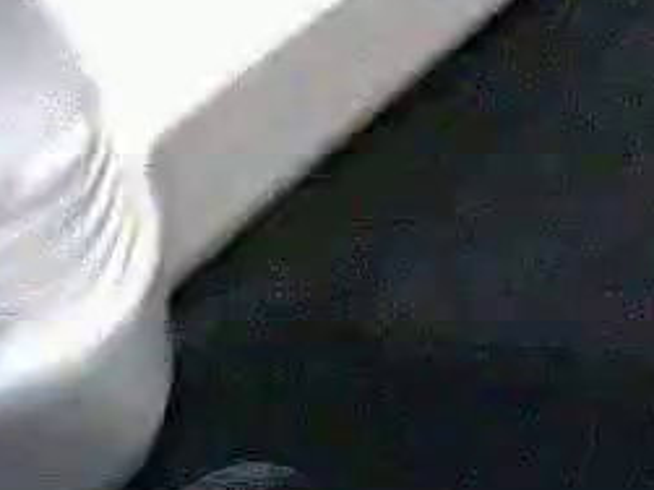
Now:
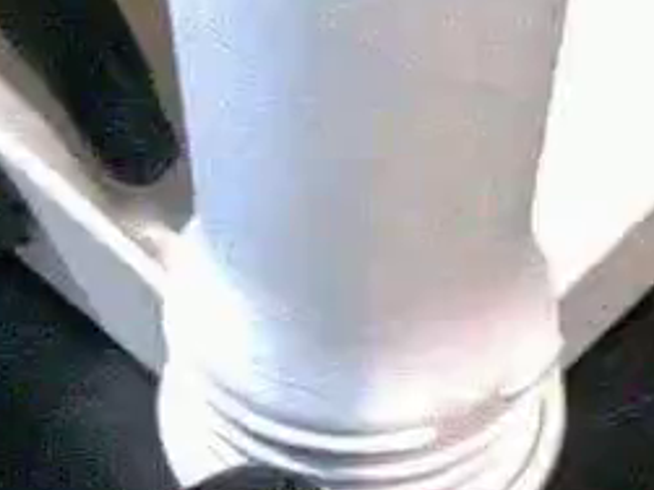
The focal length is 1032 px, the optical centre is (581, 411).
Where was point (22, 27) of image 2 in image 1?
out of view
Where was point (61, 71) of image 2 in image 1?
out of view
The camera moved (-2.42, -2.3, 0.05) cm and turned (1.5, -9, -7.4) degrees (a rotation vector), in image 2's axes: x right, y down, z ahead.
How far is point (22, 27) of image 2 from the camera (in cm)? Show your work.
In image 1: out of view, so can't triangulate
Depth ≈ 18.7 cm
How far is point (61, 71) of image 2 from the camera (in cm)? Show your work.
In image 1: out of view, so can't triangulate
Depth ≈ 18.4 cm
